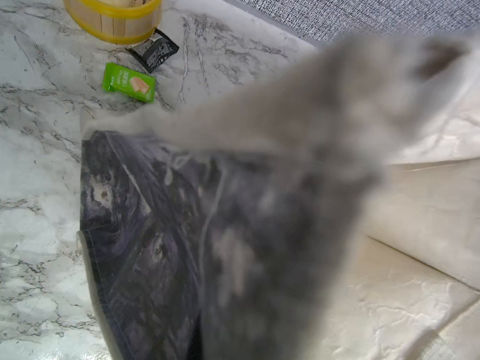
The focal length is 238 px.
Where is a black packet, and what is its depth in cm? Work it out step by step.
Pixel: (154, 50)
Opposite edges: (138, 61), (166, 35)
Size in pixels = √((166 − 138)² + (61 − 35)²) = 38 px
Physical size ≈ 6.8 cm
Depth = focal length × physical size / size in pixels = 238 × 6.8 / 38 = 42.6 cm
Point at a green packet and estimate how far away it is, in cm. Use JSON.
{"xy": [130, 82], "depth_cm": 38.4}
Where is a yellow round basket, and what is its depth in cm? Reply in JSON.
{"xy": [113, 25], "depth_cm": 37.1}
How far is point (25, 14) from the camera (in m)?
0.362
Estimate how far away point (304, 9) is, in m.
0.551
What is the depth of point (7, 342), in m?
0.285
